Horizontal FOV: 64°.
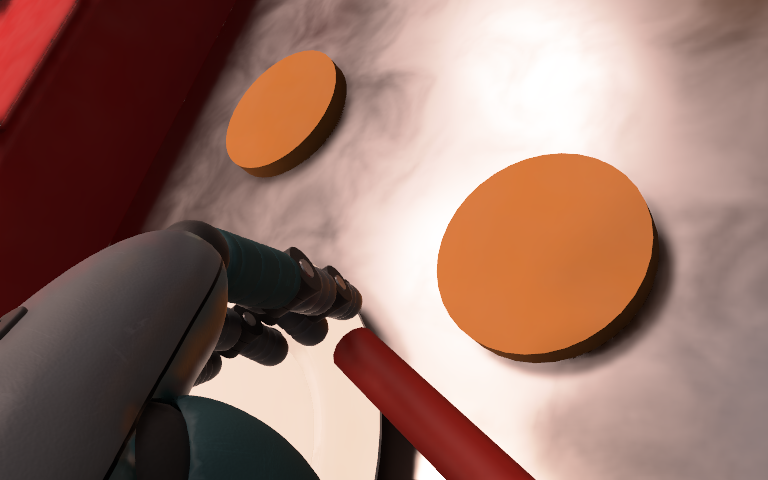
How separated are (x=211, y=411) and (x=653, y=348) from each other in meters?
0.218

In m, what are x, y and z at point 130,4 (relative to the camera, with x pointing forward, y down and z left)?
(0.619, -0.236, 0.254)

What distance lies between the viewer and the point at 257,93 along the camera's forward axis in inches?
19.96

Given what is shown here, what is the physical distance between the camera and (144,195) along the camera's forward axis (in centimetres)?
56.1

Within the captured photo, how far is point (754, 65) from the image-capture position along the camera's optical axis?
0.296 metres

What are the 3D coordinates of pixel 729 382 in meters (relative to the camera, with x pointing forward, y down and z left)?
(0.242, 0.056, -0.135)

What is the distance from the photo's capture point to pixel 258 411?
361 mm

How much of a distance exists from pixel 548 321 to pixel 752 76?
0.504 ft

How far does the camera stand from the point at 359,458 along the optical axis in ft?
0.972

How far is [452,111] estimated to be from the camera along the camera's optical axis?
394 millimetres

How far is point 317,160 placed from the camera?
447 millimetres

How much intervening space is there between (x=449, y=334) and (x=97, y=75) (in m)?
0.467

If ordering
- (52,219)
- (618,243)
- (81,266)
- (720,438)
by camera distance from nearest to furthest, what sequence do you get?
(81,266), (720,438), (618,243), (52,219)

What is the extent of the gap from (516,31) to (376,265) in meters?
0.175

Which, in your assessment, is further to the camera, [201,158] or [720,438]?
[201,158]

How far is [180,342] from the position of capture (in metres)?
0.106

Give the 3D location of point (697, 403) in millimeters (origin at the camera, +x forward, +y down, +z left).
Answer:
(244, 65, -124)

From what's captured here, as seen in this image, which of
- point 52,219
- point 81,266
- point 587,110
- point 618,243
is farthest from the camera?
point 52,219

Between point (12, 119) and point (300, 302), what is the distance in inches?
19.43

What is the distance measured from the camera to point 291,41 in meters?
0.543

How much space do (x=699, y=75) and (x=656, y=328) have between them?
0.442 feet

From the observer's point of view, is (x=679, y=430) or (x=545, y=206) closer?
(x=679, y=430)

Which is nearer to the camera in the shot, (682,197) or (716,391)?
(716,391)
